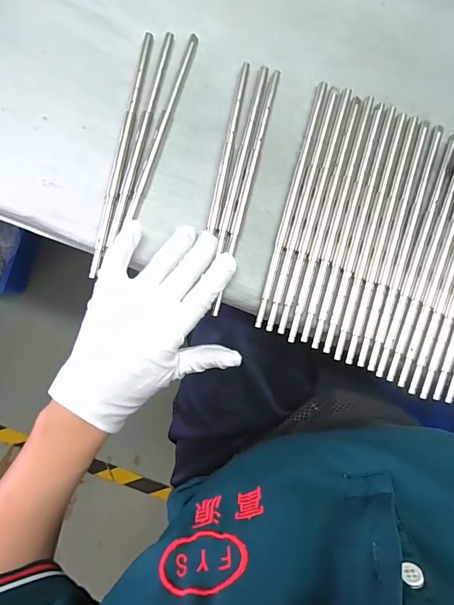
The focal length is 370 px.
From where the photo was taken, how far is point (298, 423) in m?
0.38

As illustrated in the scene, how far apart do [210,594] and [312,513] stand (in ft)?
0.22

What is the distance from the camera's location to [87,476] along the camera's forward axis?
1.03 metres

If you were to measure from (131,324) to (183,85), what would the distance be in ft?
0.68

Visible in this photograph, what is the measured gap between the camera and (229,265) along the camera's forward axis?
0.30 meters

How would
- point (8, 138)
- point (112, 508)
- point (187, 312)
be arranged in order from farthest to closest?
point (112, 508)
point (8, 138)
point (187, 312)

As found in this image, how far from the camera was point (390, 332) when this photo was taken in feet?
0.98

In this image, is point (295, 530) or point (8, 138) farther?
point (8, 138)

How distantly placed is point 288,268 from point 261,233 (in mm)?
37

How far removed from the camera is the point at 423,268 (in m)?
0.30

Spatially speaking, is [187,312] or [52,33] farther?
[52,33]

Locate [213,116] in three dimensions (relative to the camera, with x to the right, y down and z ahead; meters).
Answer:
(-0.012, -0.159, 0.317)

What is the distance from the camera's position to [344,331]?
301mm

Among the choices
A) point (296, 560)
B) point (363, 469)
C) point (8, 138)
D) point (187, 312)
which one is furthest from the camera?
point (8, 138)

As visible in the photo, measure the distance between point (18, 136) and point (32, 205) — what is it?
6.0cm

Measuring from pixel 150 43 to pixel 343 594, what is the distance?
15.86 inches

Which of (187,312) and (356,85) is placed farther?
(356,85)

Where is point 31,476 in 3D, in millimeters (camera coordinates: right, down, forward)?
(-138, 123, 261)

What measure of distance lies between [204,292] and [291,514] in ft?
0.53

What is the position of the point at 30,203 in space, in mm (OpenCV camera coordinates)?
(-165, -83, 311)

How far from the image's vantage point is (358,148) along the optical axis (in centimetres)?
31.2

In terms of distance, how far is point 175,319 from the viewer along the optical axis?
282mm

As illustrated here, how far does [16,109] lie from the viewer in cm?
31.5
